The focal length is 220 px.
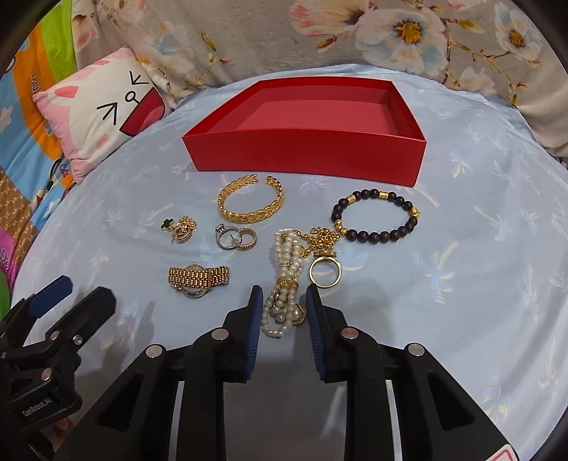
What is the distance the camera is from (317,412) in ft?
0.28

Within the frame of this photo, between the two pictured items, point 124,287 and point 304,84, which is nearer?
point 124,287

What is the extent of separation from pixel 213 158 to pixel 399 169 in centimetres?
18.2

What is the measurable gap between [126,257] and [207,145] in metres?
0.14

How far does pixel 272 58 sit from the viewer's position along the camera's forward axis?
0.41 m

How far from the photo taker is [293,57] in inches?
15.76

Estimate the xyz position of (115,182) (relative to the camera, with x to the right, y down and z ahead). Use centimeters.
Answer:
(-28.8, -9.6, 28.3)

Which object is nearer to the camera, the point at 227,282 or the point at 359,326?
the point at 359,326

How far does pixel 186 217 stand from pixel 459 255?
0.23 meters

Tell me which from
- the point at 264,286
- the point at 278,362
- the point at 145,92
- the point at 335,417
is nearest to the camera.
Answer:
the point at 335,417

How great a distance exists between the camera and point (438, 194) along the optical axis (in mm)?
168

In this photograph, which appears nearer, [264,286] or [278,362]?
[278,362]

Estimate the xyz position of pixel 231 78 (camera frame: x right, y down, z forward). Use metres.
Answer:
(-0.145, -0.435, 0.468)

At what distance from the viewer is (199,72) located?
1.491 feet

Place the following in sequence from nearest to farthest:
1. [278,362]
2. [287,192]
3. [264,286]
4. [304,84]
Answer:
1. [278,362]
2. [264,286]
3. [287,192]
4. [304,84]

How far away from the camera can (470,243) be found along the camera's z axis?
0.13m

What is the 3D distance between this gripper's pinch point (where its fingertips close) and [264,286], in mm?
18

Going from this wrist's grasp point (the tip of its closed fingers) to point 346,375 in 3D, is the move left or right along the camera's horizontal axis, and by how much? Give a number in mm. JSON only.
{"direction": "right", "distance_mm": 20}

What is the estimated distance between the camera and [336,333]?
7.8 cm

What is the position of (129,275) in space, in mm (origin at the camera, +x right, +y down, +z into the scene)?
(-139, 33, 158)

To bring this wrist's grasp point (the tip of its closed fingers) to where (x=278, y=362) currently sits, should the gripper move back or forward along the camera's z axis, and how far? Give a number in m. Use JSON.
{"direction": "back", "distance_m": 0.022}

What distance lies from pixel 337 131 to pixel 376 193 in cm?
6.0

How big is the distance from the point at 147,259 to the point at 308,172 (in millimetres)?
167

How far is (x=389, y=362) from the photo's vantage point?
64mm

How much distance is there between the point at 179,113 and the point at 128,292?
445 mm

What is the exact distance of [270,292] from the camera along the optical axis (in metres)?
0.14

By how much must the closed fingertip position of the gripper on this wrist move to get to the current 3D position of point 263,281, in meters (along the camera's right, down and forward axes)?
(-0.015, -0.009, 0.012)
